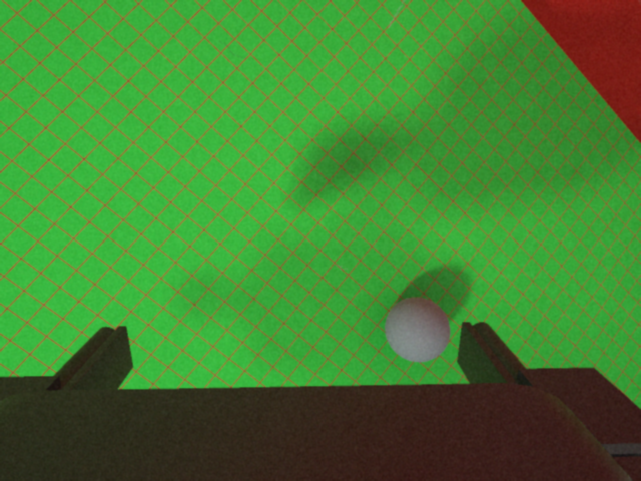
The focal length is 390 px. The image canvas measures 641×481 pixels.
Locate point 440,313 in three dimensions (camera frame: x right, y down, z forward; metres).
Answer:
(0.052, 0.031, 0.169)

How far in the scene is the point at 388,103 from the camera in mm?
187

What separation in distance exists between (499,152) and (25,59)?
8.43 inches

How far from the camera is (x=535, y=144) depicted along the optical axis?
0.21m

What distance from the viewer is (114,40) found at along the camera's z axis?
160 millimetres

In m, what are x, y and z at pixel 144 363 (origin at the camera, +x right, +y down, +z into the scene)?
(-0.074, 0.052, 0.164)

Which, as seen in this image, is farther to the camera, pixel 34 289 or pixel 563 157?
pixel 563 157

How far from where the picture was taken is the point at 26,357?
0.15 m

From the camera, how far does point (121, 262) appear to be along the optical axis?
0.530ft

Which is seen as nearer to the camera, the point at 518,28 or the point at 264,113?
the point at 264,113

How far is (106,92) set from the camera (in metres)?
0.16

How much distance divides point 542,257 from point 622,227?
0.182ft

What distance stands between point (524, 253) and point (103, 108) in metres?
0.21

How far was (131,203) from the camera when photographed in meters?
0.16

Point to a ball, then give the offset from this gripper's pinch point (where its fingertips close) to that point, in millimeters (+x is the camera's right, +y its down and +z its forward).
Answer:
(417, 329), offset (47, 10, 59)

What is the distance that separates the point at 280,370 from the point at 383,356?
0.05 m

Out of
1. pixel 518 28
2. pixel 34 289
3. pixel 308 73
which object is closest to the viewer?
pixel 34 289

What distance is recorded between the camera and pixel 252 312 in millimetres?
174
